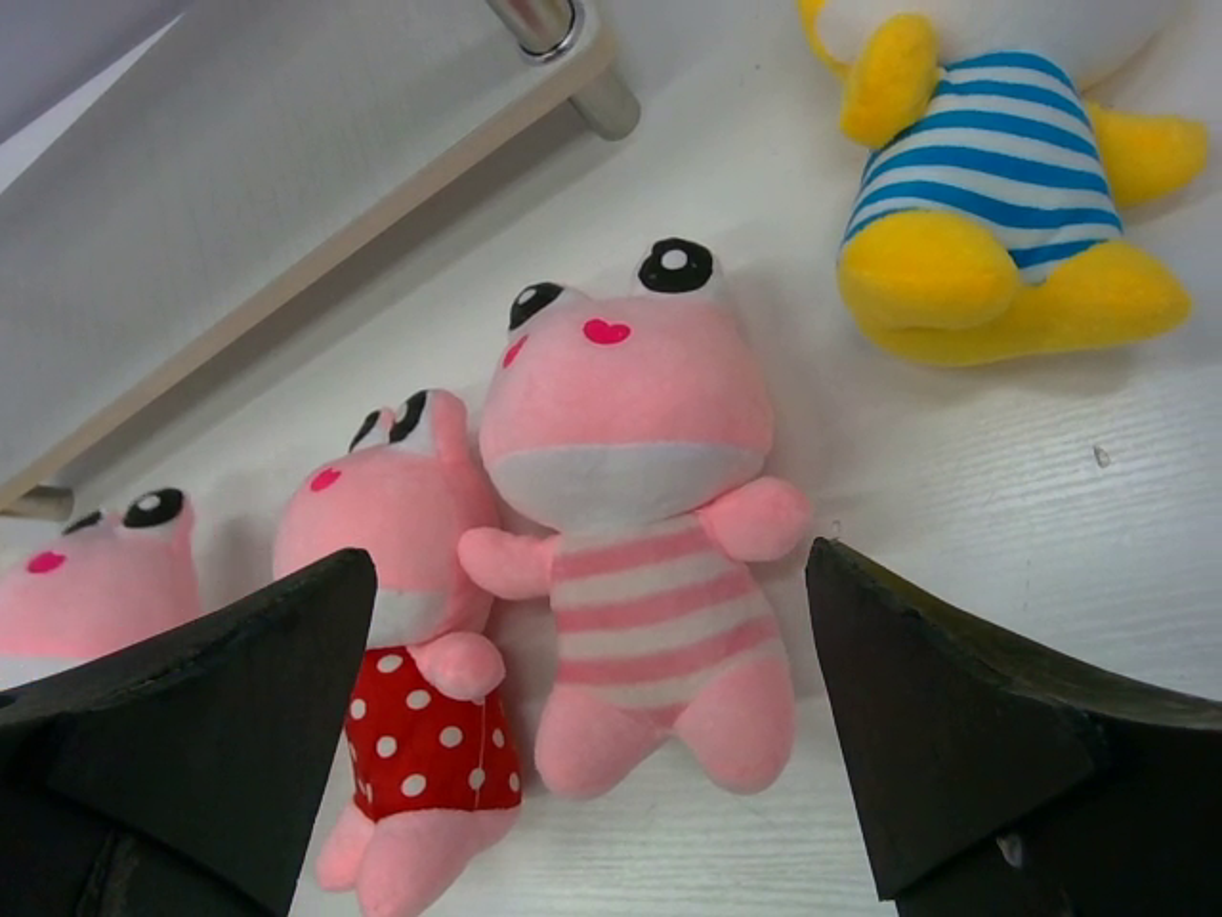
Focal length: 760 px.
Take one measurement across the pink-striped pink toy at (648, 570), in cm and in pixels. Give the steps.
Real size ≈ 20.1 cm
Endpoints: (545, 283), (726, 788)
Size in the image = sqrt((726 - 545)^2 + (788 - 283)^2) = 536 px
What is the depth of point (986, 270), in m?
0.20
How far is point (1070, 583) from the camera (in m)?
0.25
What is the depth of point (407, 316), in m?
0.40
